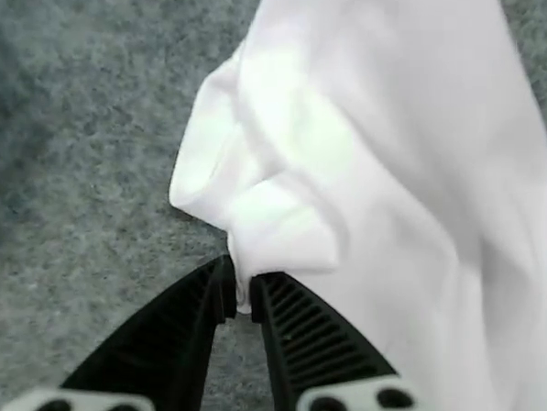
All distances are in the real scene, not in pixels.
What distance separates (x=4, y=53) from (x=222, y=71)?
0.06 m

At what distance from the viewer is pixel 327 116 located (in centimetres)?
12.8

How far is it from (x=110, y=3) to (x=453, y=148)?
111mm

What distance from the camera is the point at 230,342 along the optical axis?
154 mm

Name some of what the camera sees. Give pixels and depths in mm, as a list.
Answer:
- white shirt (377, 170): 134 mm

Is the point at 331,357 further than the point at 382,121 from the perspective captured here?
No

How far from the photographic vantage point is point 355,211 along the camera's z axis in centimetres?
13.6

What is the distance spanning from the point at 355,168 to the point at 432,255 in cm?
4.3

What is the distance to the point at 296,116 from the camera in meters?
0.13

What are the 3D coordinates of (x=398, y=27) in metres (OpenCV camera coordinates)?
(0.036, -0.052, 0.124)

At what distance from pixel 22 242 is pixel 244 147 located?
0.253 ft

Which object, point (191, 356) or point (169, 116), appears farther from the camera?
point (169, 116)

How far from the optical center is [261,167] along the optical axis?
129 mm

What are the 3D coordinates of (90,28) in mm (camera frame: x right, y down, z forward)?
(-52, -50, 115)

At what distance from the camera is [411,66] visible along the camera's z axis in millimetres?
127

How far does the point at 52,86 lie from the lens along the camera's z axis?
0.12 metres

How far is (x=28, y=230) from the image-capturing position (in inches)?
5.11

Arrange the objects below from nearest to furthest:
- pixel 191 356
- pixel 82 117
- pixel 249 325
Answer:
pixel 191 356 → pixel 82 117 → pixel 249 325
